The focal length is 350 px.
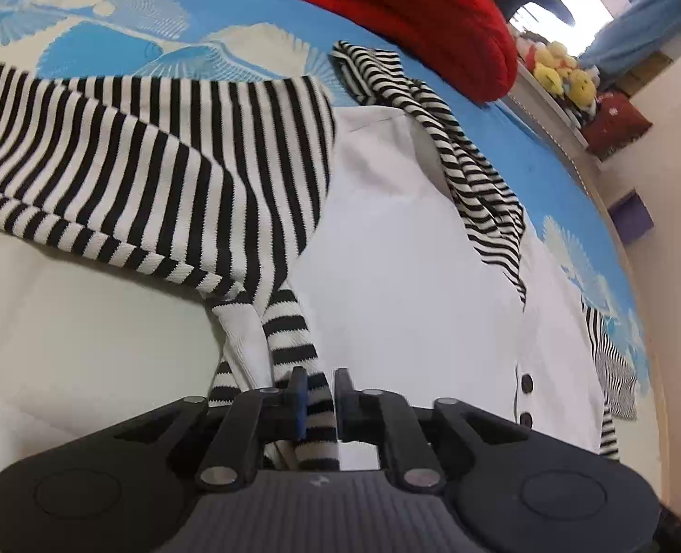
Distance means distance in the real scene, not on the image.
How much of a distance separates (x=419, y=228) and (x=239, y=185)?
16.7cm

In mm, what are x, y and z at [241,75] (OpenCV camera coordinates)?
(-93, -196, 285)

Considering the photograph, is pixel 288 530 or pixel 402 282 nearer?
pixel 288 530

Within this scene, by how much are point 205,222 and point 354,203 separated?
0.126m

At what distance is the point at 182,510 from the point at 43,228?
0.177 meters

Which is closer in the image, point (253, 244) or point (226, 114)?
point (253, 244)

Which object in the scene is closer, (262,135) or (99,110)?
(99,110)

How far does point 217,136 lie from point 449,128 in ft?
1.114

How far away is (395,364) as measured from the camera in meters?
0.212

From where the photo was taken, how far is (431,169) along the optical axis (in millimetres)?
356

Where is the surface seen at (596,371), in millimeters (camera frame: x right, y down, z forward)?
(416, 146, 428)

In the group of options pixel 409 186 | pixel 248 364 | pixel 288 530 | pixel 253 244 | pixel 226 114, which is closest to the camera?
pixel 288 530

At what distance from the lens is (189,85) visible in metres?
0.222

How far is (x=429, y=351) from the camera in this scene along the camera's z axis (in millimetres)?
233

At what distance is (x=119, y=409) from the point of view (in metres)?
0.126

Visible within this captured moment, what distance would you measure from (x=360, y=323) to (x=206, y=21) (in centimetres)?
40.5

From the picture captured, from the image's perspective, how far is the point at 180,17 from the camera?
11.77 inches

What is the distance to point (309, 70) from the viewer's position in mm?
362

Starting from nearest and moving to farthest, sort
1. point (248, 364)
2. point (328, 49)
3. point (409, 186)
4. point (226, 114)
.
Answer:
point (248, 364)
point (226, 114)
point (409, 186)
point (328, 49)

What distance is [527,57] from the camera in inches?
48.73

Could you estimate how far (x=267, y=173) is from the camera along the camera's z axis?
227mm

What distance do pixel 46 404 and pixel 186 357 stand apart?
78 millimetres

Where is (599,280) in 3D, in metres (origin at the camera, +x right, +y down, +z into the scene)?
(0.626, 0.002, 0.662)
